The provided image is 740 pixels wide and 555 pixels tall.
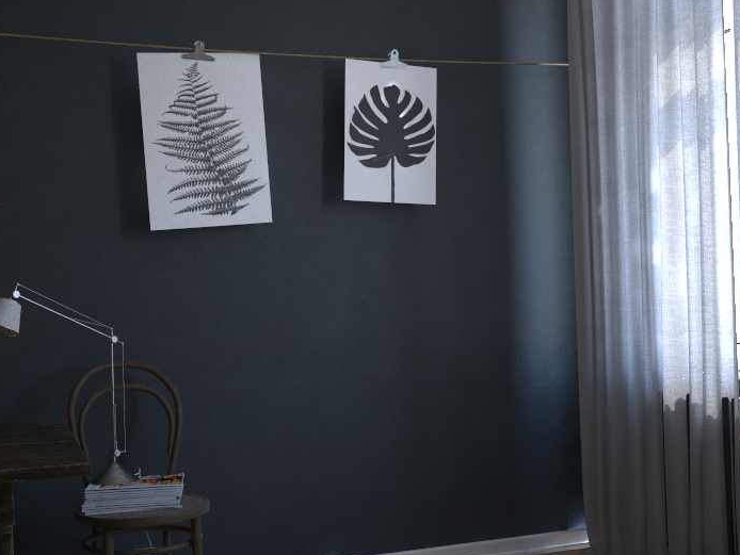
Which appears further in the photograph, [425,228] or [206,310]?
[425,228]

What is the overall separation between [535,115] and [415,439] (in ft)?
5.03

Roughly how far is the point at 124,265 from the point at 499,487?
1.84m

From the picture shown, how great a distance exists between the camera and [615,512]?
3.81 meters

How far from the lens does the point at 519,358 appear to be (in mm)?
4148

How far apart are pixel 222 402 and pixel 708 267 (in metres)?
1.86

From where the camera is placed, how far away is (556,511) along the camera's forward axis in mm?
4175

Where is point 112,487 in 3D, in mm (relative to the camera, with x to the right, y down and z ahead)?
(-832, 679, 3048)

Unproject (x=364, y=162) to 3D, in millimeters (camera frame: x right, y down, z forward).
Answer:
(-23, -462, 3808)

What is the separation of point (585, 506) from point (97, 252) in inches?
88.3

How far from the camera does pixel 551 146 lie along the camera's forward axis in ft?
14.0

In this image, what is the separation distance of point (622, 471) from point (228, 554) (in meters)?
1.61

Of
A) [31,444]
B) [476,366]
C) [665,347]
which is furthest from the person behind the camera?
[476,366]

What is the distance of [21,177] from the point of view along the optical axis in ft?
11.3

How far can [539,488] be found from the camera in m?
4.15

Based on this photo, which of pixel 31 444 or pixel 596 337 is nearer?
pixel 31 444

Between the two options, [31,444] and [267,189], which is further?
[267,189]

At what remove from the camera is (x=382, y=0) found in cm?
399

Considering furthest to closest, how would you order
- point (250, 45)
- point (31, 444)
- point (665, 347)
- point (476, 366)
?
1. point (476, 366)
2. point (250, 45)
3. point (665, 347)
4. point (31, 444)

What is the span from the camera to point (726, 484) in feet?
10.7

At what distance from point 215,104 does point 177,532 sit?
1.63 meters

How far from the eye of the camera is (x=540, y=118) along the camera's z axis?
13.9 ft

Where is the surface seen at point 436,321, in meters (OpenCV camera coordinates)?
(0.28, 0.19, 4.01)
